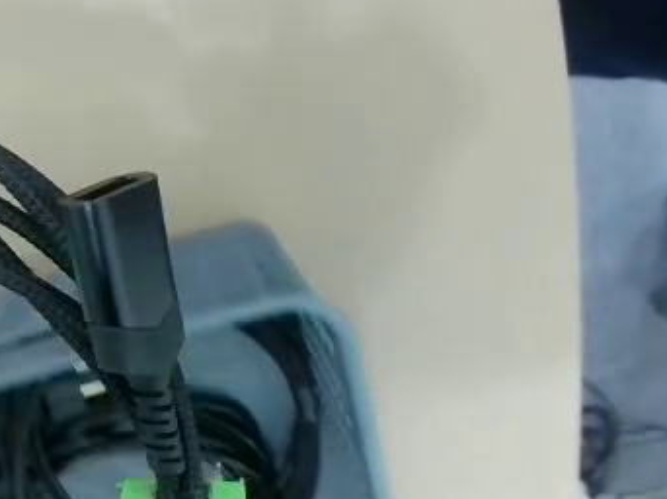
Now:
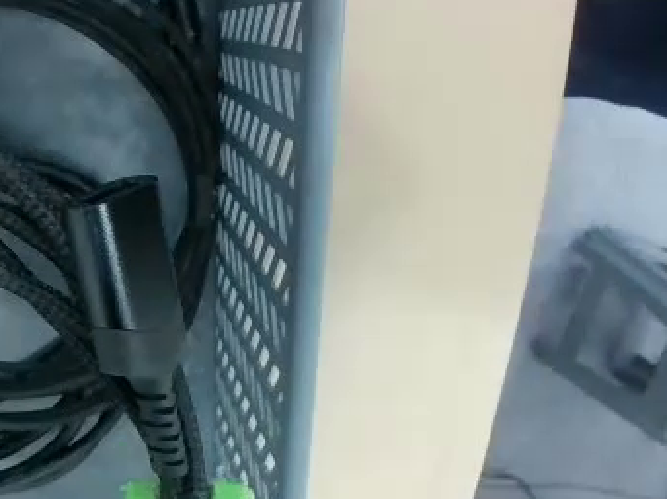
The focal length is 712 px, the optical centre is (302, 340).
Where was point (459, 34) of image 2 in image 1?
[479, 199]
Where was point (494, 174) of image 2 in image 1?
[535, 295]
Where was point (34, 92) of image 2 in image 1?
hidden
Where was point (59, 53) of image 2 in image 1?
hidden
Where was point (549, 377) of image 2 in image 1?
out of view
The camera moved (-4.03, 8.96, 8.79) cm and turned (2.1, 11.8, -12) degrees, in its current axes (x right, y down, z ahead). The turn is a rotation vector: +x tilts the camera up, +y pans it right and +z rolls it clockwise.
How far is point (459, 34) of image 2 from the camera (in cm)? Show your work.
In image 1: (479, 199)
Lens distortion: too large to triangulate
Depth: about 29.4 cm
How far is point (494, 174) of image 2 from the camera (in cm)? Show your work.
In image 1: (535, 295)
Lens distortion: too large to triangulate
Depth: about 33.0 cm
